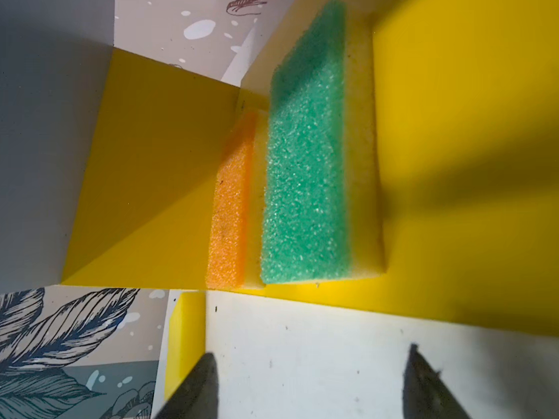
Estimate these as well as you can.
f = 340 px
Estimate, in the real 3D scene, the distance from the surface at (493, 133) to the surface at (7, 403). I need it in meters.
Approx. 0.778 meters
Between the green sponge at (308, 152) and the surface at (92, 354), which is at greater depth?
The surface at (92, 354)
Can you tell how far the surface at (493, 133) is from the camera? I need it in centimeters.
Approx. 8.8 centimeters
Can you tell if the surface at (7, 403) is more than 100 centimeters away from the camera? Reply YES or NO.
NO
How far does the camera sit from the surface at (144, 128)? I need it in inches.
Approx. 12.4 inches
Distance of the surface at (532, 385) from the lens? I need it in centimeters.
Approx. 8.5 centimeters
